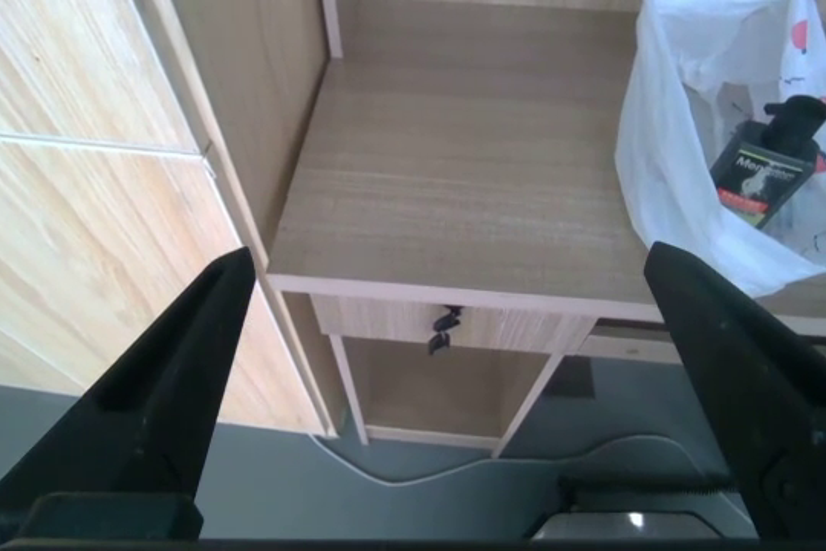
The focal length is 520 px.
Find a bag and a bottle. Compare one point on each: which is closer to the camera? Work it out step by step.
Bag: pixel (731, 54), depth ≈ 54.6 cm
Bottle: pixel (762, 169), depth ≈ 41.6 cm
Depths: 41.6 < 54.6
Closer to the camera: bottle
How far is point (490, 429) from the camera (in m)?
0.98
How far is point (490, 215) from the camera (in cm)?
49.2
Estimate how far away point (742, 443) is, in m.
0.09
